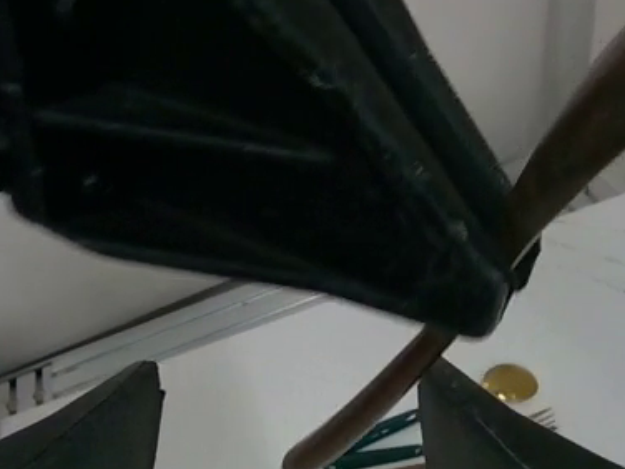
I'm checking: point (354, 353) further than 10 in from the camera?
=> yes
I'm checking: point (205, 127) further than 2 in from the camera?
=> yes
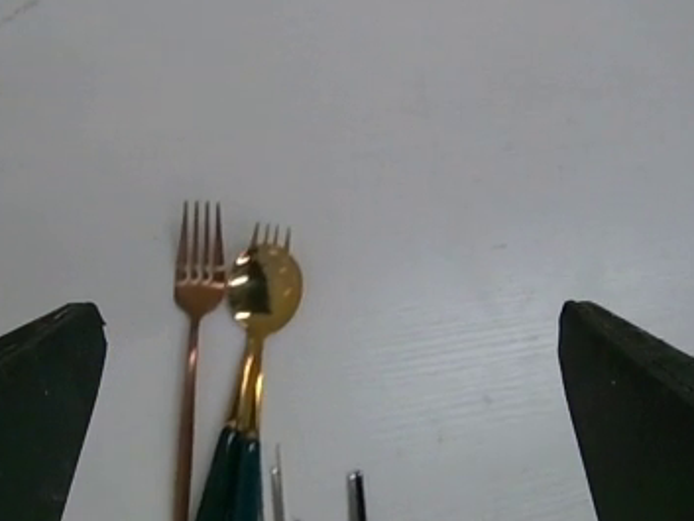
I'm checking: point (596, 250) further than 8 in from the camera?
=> yes
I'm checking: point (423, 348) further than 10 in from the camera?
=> yes
